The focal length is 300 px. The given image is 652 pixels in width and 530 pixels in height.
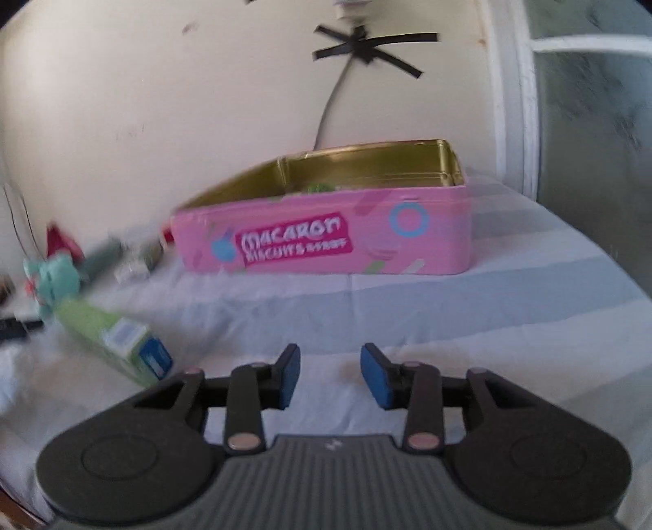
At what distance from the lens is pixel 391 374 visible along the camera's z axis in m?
0.100

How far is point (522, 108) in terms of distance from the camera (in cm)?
39.6

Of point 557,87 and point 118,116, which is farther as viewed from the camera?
point 118,116

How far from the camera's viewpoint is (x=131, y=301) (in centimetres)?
33.6

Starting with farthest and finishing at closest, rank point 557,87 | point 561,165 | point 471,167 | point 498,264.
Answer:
point 471,167 > point 561,165 > point 557,87 > point 498,264

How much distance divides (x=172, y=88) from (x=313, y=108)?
0.280 m

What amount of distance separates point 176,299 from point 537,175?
1.959 feet

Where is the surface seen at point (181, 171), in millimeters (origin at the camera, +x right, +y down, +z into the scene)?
(-302, -226, 519)

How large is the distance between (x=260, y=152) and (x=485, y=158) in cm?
42.8

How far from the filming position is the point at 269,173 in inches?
18.83

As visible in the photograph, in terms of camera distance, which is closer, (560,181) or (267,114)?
(560,181)

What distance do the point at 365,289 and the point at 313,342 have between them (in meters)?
0.070

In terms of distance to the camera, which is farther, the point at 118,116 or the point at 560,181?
the point at 118,116

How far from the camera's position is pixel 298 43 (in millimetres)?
394

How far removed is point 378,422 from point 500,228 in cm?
27.2

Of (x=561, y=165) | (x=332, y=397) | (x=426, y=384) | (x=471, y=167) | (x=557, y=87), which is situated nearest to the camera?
(x=426, y=384)

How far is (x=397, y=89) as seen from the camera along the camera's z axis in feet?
1.443

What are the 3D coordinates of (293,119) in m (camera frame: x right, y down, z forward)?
(-0.071, -0.291, 0.474)

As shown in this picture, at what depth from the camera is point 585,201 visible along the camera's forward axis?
0.325m

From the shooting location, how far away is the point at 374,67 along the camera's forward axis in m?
0.419

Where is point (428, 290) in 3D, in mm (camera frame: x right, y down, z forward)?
(80, 4, 248)

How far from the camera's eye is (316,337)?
22.6 centimetres

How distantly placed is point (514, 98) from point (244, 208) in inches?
19.47
